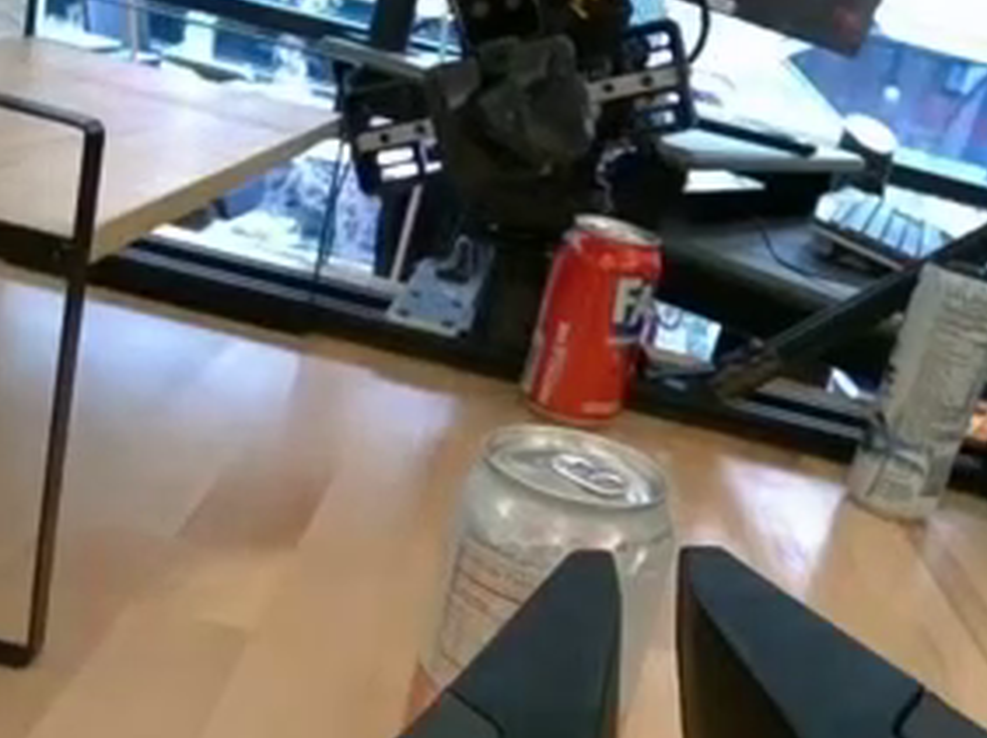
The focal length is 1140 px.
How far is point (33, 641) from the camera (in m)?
0.37
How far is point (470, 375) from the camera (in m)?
0.75
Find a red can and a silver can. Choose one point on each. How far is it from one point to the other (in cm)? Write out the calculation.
Red can: at (600, 309), depth: about 67.4 cm
Silver can: at (568, 491), depth: about 30.5 cm
Difference in the image plane: about 8.3 cm
Depth difference = 67.4 - 30.5 = 36.9 cm
Distance = sqrt(difference in the image plane^2 + depth difference^2) = sqrt(8.3^2 + 36.9^2) = 37.8 cm
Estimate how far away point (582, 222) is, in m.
0.69
